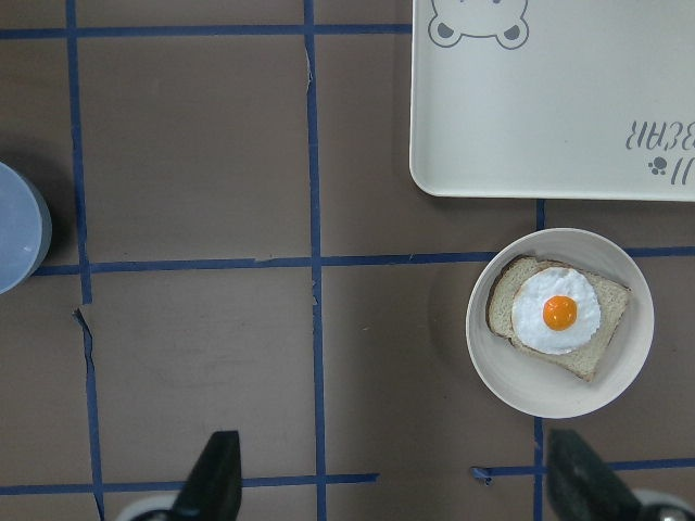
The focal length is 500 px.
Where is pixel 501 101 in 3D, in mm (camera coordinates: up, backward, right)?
(168, -526, 157)

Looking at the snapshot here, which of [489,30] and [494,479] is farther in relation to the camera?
[494,479]

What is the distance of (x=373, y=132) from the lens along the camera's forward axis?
0.526m

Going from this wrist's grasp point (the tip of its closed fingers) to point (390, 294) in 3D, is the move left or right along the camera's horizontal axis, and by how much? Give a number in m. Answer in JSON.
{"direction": "right", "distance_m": 0.030}

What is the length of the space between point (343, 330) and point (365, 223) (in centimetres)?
11.7

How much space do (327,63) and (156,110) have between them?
0.182 meters

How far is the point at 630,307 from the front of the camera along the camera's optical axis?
1.751 feet

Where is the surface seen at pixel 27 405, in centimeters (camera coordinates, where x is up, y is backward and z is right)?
(-15.2, -53.2, -34.2)

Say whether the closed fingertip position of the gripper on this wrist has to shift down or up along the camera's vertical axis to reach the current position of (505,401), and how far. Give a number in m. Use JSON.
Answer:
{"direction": "down", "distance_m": 0.086}

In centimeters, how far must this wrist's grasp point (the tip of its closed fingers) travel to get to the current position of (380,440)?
41.2

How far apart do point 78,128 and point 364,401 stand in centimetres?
41.2

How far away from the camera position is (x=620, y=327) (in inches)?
21.20

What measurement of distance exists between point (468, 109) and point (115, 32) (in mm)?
370

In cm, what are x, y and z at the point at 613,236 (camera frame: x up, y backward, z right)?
(2.9, -54.2, 28.3)

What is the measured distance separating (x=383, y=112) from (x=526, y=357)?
303 millimetres

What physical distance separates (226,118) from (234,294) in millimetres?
183

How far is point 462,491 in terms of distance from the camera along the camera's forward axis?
555 millimetres

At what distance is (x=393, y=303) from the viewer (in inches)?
21.20

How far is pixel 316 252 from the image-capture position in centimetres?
53.2

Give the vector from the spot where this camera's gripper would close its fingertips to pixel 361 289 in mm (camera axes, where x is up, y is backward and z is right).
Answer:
(29, -376, -1)

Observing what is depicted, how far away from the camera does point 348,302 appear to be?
21.14 inches

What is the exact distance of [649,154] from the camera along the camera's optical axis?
535 mm

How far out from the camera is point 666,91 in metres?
0.531
